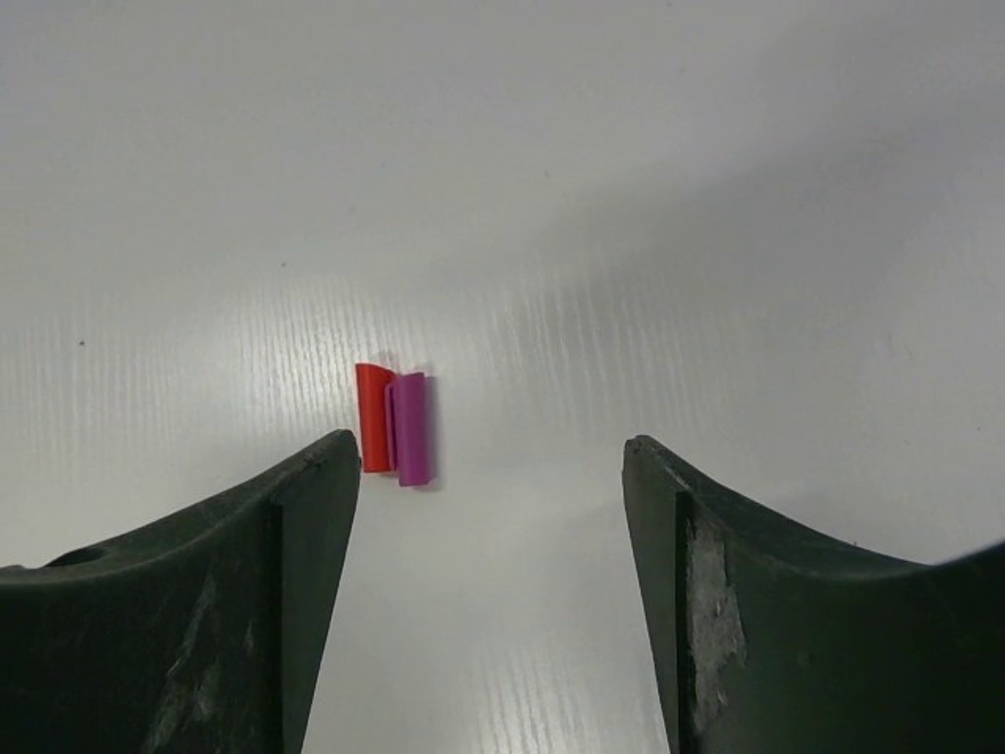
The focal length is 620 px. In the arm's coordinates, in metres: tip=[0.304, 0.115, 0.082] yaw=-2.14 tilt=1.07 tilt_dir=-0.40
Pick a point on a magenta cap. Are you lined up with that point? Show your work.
Magenta cap: at (405, 393)
Spot straight below the gripper: (565, 453)
Offset right in the picture ~ -0.058 m
Offset up in the picture ~ 0.021 m
Picture right, in the arm's axes = (cos(yaw), sin(yaw)) = (cos(-2.14), sin(-2.14)) = (-0.539, -0.842)
Picture up, in the arm's axes = (-sin(yaw), cos(yaw)) = (0.842, -0.539)
Move = offset right * picture right + offset up * picture up = -0.058 * (-0.539, -0.842) + 0.021 * (0.842, -0.539) = (0.049, 0.038) m
Target = tip + move = (0.304, 0.115) + (0.049, 0.038) = (0.353, 0.153) m
Length of the move = sqrt(0.049**2 + 0.038**2) = 0.062 m
Lined up (within 0.02 m)? 0.062 >= 0.02, so no
